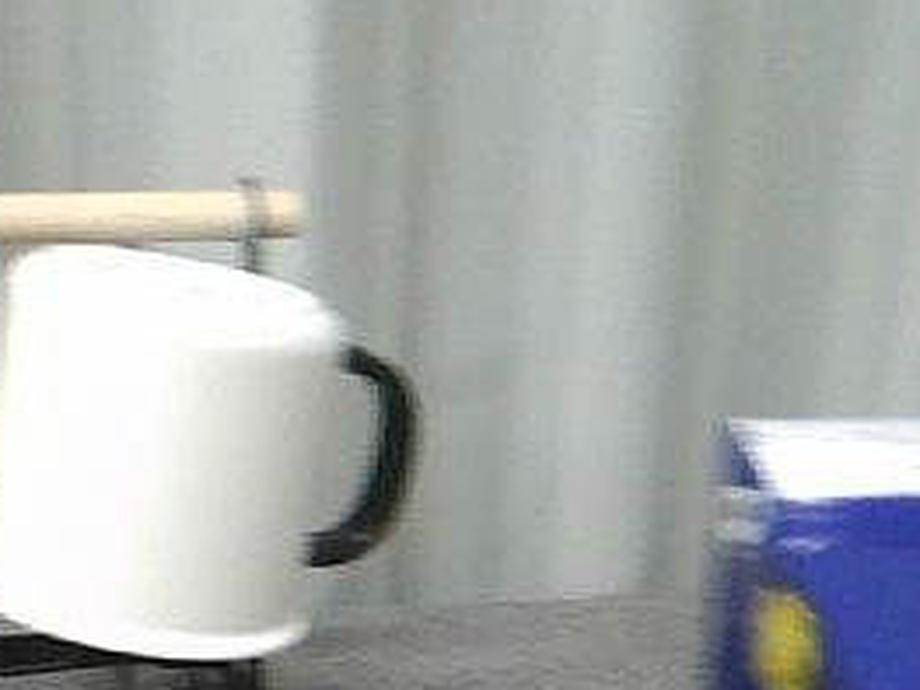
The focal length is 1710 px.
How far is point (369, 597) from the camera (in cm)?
68.3
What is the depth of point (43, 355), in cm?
41.1
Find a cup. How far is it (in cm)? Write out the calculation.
Pixel: (152, 436)
Edge pixels: (156, 658), (224, 268)
Size in the image = sqrt((224 - 156)**2 + (658 - 268)**2) = 396 px
Physical size ~ 9.9 cm
Depth = focal length * physical size / size in the image = 1710 * 9.9 / 396 = 42.8 cm
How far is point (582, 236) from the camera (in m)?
0.63
